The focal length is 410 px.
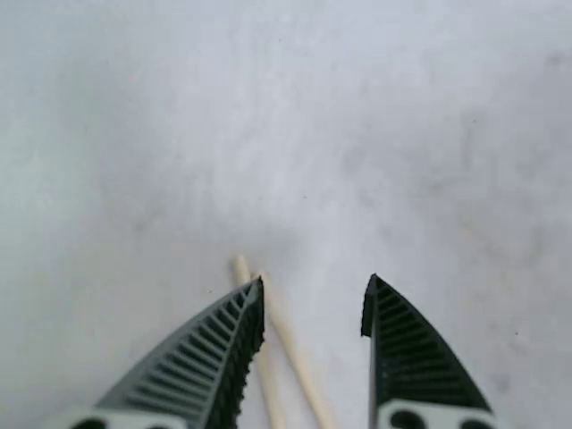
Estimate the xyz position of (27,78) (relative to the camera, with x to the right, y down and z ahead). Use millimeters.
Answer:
(-108, -56, 175)

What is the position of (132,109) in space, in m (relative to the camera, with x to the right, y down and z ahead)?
(-0.060, -0.042, 0.170)

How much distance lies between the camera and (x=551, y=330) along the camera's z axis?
14.7 centimetres

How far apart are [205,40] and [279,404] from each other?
14.8cm

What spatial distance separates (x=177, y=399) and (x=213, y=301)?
7.6 cm

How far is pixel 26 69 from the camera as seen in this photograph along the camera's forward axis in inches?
6.91

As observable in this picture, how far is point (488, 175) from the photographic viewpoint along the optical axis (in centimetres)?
15.3

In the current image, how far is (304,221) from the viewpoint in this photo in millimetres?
158

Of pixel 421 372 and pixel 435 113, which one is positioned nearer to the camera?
pixel 421 372

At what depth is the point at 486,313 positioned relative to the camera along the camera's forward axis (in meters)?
0.15

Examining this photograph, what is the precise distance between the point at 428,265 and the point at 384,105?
0.06m

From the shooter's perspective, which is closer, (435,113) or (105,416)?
(105,416)

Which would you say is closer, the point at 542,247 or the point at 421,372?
the point at 421,372

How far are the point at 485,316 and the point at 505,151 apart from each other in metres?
0.06

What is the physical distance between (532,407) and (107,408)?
14.6cm

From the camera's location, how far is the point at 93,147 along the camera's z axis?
0.557 feet

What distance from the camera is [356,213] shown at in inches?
6.17

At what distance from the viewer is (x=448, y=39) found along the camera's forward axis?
0.16 metres

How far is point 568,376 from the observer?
0.479ft

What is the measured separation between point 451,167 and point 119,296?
13.9cm

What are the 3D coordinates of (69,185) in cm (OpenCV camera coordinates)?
(-8.6, -1.0, 16.9)
